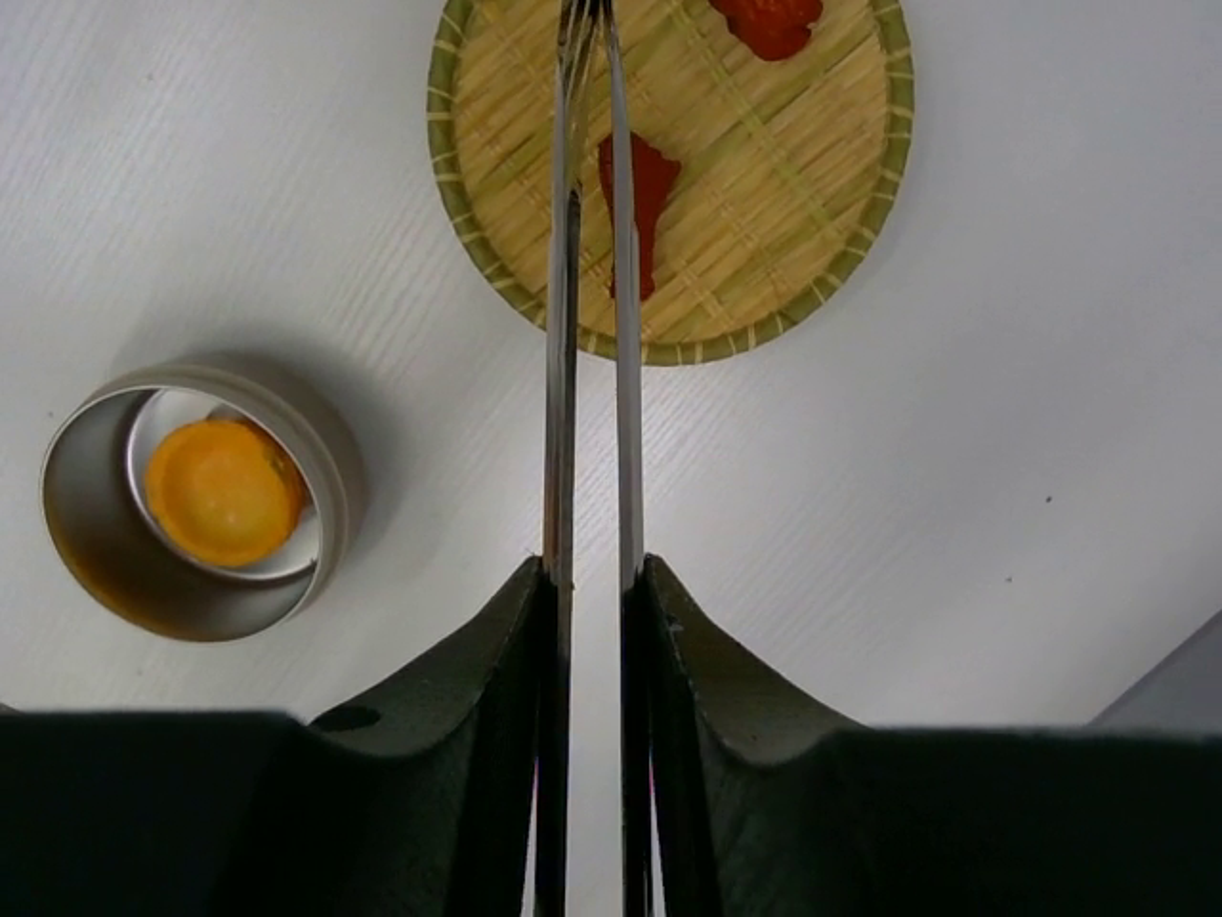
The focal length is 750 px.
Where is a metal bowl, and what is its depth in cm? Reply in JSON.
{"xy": [111, 545], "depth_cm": 31.2}
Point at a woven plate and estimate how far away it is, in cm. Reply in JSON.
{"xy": [791, 148], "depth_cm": 28.5}
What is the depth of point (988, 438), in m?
0.335
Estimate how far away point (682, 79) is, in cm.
27.9
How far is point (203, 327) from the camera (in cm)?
31.4
